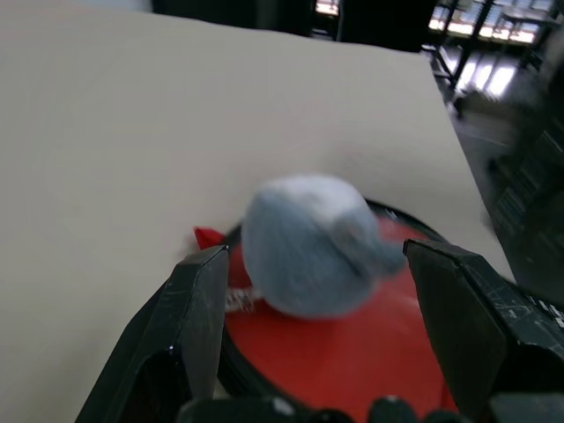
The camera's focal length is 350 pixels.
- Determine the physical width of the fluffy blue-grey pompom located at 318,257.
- 2.4in
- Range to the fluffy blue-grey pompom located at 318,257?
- 5.5in
